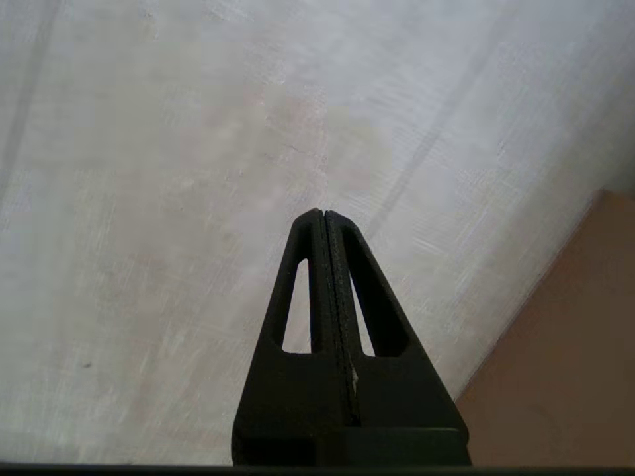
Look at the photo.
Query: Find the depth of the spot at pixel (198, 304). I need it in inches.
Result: About 10.5 in.
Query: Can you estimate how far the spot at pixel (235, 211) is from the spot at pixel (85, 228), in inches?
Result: The distance is about 3.2 in.
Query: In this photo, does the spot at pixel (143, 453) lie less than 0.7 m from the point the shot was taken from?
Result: Yes.
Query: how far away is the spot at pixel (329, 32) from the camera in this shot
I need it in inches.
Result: Somewhere near 8.4 in.
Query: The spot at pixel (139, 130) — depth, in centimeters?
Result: Its depth is about 20.9 cm.
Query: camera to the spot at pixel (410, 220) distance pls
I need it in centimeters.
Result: The camera is 27.8 cm from the spot at pixel (410, 220).
